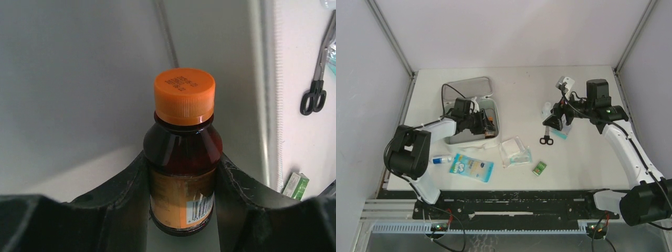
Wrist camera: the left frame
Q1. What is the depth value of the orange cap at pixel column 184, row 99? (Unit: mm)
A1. The camera is 94 mm from the orange cap at pixel column 184, row 99.

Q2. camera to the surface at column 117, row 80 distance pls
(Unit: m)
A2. About 0.146 m from the camera.

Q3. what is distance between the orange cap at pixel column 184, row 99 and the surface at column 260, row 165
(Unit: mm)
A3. I'd say 81 mm.

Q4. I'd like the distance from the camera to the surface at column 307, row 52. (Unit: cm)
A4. Its depth is about 26.5 cm.

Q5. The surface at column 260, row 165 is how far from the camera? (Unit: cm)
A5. It's about 14.2 cm away.

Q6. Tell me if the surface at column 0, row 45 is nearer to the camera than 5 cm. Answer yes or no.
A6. No.

